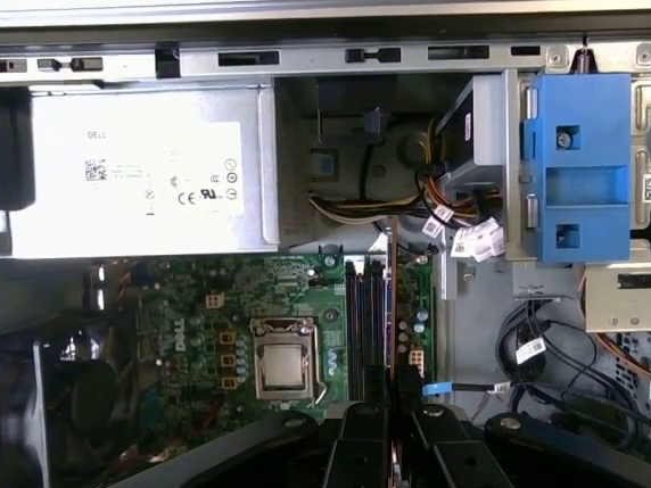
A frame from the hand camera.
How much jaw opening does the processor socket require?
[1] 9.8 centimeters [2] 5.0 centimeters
2
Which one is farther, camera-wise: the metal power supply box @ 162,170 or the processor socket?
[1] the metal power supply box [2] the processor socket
2
